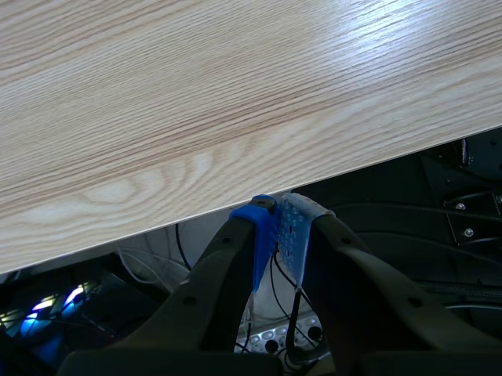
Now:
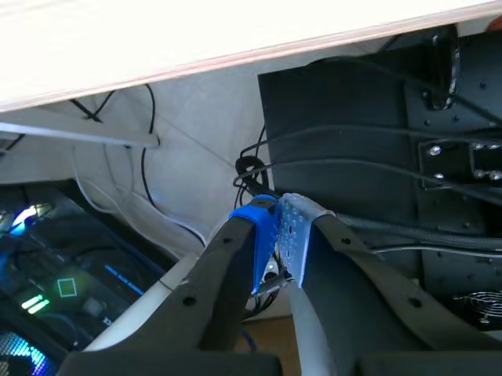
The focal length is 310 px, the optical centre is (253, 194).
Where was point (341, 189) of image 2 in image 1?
[376, 252]
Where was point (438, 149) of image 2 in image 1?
[462, 205]
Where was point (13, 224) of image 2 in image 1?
[64, 304]
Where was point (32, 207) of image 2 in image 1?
[80, 286]
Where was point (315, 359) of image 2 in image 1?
out of view
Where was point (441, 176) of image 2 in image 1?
[472, 231]
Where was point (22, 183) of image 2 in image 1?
[70, 264]
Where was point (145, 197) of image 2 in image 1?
[182, 263]
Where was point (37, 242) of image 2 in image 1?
[87, 320]
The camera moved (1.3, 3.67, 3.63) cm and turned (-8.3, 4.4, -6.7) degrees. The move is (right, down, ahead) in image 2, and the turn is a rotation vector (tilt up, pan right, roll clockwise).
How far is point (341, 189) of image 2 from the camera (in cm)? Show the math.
In image 1: (376, 252)
Lens distortion: small
Without the rotation = (376, 252) rotated by (8.3, -4.4, 6.7) degrees = (343, 218)
Parallax in y = 218 - 189 = 29 px
Pixels from centre = 218 - 194 = 24 px
Depth = (focal length * move down - pixels from centre * move ahead) / parallax = (310 * 3.67 - 24 * 3.63) / 29 = (1137.7 - 87.12) / 29 = 1050.58 / 29 = 36.2 cm
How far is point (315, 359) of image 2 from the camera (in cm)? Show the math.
In image 1: out of view, so can't triangulate
Estimated depth ~ 40.2 cm
